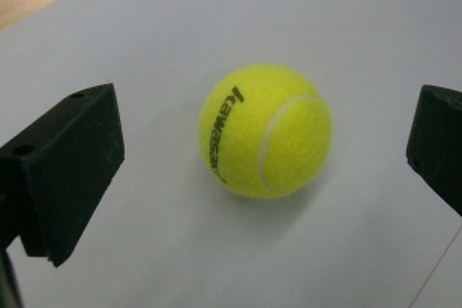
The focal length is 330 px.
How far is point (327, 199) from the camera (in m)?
0.18
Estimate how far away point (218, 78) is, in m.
0.21
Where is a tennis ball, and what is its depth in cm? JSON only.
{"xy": [264, 125], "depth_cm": 13.4}
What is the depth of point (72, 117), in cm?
7.4
